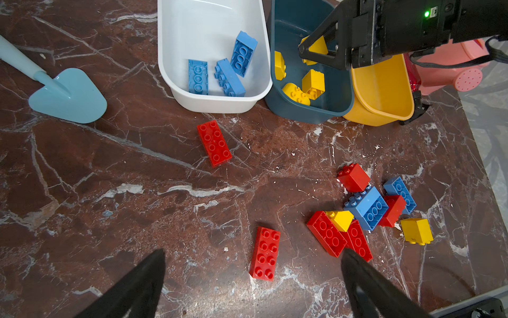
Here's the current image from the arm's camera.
Operator: Using screen coordinates where y increases downward, is the dy needed to move a cursor from the light blue trowel to the flat red lego at pixel (265, 253) positive or negative?
Robot: positive
Operator: Suppose the image is rotated so its left edge becomes the top edge. Would the light blue trowel be above or below the flat red lego at pixel (265, 253)?
Robot: above
Operator: For someone standing behind the camera and facing the same way, is the flat red lego at pixel (265, 253) to their right or left of the light blue trowel?
Robot: right
